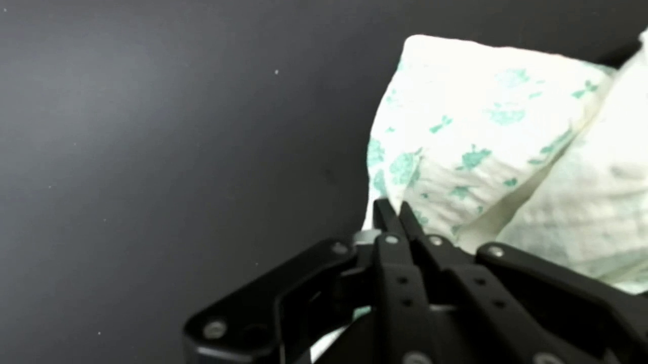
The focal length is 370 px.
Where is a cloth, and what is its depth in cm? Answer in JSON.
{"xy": [481, 116], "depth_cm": 15.3}
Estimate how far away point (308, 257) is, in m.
0.12
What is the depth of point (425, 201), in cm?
16.5
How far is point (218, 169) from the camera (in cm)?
17.8
